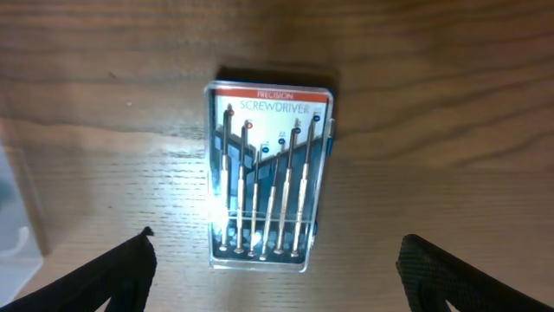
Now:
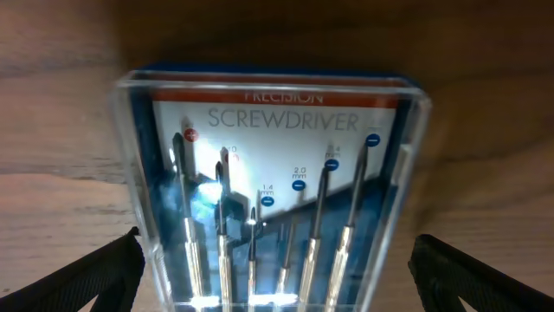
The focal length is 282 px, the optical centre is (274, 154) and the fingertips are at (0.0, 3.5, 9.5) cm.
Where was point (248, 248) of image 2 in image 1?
[254, 174]
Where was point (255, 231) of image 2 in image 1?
[258, 166]
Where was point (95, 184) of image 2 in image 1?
[177, 138]
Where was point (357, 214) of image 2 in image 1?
[309, 157]
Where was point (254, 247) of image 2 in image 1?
[257, 175]
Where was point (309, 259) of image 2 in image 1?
[286, 183]
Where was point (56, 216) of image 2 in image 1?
[152, 157]
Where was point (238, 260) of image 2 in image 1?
[248, 182]
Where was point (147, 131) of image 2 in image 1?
[212, 110]
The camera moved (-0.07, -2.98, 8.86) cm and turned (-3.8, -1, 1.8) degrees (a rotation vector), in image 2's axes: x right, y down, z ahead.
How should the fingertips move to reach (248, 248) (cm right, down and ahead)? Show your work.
Match in image 1: (254, 174)
Lens distortion: small
Corrected for the turn = (254, 174) rotated by (3.8, 1, -1.8) degrees = (259, 156)
Shift in y = 156 - 248 = -92 px
Pixels from centre = 156 - 154 = 2 px
Depth = (focal length × move down - pixels from centre × move ahead) / shift = (282 × (-2.98) - 2 × 8.86) / (-92) = (-840.36 - 17.72) / (-92) = -858.08 / (-92) = 9.3 cm
Right of the camera = (x - centre x) × depth / focal length = (248 - 274) × 9.3 / 282 = -0.9 cm
Down from the camera = (y - centre y) × depth / focal length = (248 - 154) × 9.3 / 282 = 3.1 cm
Offset = (right, down, depth) - fingertips = (-0.9, 3.1, 9.3) - (0.0, 3.5, 9.5) = (-0.9, -0.4, -0.2) cm
Would the fingertips close on that exact spot? yes
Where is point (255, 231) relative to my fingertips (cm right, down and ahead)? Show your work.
Match in image 1: (258, 166)
Lens distortion: small
Corrected for the turn = (258, 166) rotated by (3.8, 1, -1.8) degrees = (263, 148)
Shift in y = 148 - 231 = -83 px
Pixels from centre = 148 - 154 = -6 px
Depth = (focal length × move down - pixels from centre × move ahead) / shift = (282 × (-2.98) - (-6) × 8.86) / (-83) = (-840.36 - (-53.16)) / (-83) = -787.2 / (-83) = 9.5 cm
Right of the camera = (x - centre x) × depth / focal length = (255 - 274) × 9.5 / 282 = -0.6 cm
Down from the camera = (y - centre y) × depth / focal length = (231 - 154) × 9.5 / 282 = 2.6 cm
Offset = (right, down, depth) - fingertips = (-0.6, 2.6, 9.5) - (0.0, 3.5, 9.5) = (-0.6, -0.9, 0.0) cm
Would the fingertips close on that exact spot? yes
